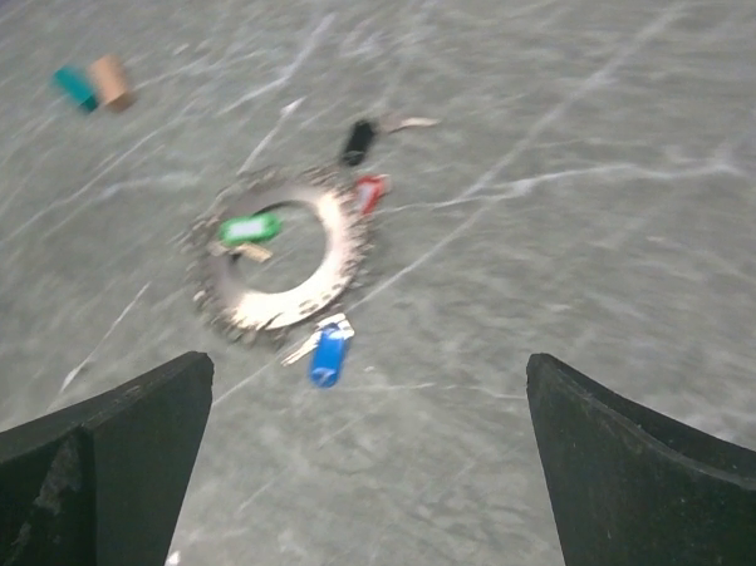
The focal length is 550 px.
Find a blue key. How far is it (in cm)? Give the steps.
Pixel: (330, 352)
Endpoints: (319, 387), (337, 328)
Span in pixels = √((337 − 319)² + (387 − 328)²) = 62 px
Real span ≈ 4.4 cm
Depth = focal length × real span ÷ span in pixels = 550 × 4.4 ÷ 62 = 39.0 cm
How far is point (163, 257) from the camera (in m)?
0.469
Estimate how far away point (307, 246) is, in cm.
44.0
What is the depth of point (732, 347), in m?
0.337
